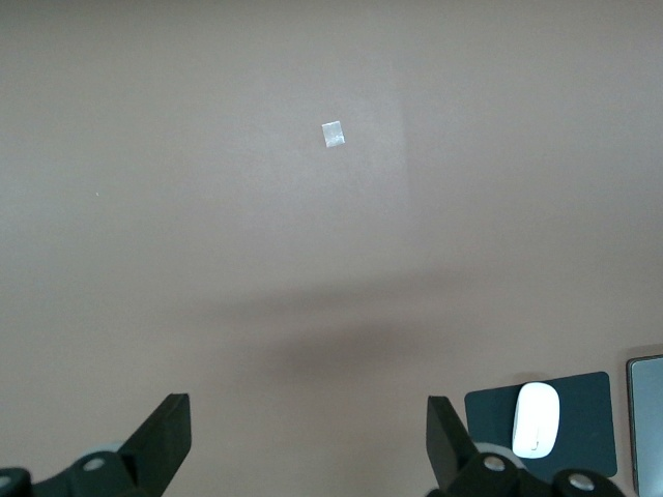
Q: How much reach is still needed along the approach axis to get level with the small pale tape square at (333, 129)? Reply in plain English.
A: Projected onto the approach axis, the distance from the fingertips to the small pale tape square at (333, 129) comes to 37.3 cm.
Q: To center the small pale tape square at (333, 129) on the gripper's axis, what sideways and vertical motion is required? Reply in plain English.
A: Aligning the claw with the small pale tape square at (333, 129) in the gripper's frame takes 0.7 cm right and 19.0 cm up.
